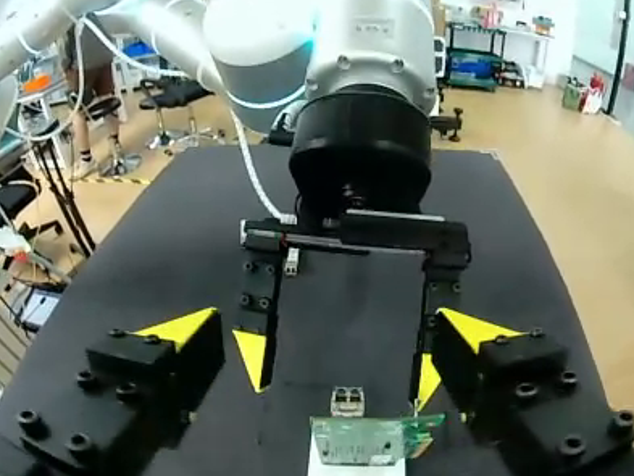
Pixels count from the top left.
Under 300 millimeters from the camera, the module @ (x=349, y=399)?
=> Yep
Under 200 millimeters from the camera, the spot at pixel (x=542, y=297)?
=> Nope
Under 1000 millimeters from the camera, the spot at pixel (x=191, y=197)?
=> Yep
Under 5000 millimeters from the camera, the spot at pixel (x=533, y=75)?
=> Yep
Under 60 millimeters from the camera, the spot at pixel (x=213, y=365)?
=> Nope
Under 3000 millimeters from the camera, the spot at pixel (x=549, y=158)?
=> Yep
